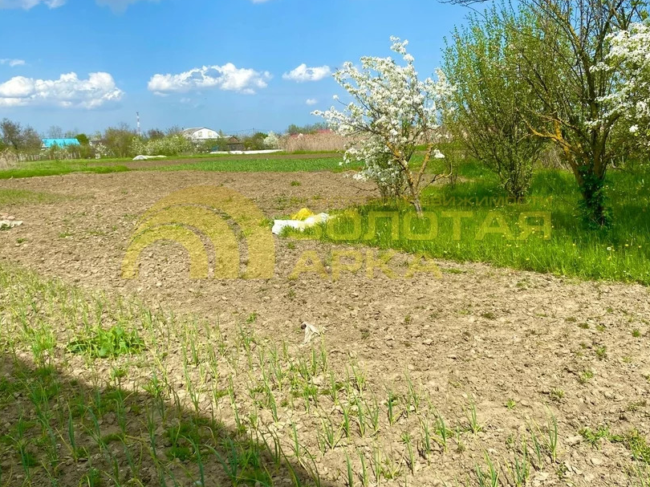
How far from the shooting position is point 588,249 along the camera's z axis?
5661 millimetres

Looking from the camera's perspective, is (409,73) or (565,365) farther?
(409,73)

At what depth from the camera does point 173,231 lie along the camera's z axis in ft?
27.9

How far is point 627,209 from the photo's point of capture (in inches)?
290

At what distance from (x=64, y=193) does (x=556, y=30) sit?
1440 cm

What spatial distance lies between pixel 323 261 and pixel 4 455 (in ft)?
13.0

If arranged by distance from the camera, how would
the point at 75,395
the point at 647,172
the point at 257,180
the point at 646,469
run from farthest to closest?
the point at 257,180 > the point at 647,172 > the point at 75,395 > the point at 646,469

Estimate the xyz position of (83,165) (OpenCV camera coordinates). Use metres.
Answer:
(-17.52, -5.69, 34.46)

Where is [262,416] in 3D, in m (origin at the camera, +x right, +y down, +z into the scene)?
(-0.41, 1.14, 3.15)

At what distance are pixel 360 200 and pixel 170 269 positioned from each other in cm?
574

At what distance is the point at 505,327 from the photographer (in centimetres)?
406

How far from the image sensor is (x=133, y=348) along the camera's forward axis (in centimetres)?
420

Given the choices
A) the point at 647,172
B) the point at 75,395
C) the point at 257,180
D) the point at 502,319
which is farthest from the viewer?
the point at 257,180

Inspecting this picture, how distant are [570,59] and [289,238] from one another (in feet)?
15.8

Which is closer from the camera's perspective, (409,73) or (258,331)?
(258,331)

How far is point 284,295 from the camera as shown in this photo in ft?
17.0

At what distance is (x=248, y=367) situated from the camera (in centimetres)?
374

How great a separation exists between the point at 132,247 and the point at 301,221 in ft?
9.11

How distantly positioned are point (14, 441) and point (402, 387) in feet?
8.31

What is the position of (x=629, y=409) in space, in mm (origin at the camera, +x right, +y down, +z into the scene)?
(1900, 1034, 2909)

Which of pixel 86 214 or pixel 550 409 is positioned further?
pixel 86 214

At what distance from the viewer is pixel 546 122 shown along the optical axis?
7.27 meters

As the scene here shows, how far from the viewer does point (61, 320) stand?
4.89 meters
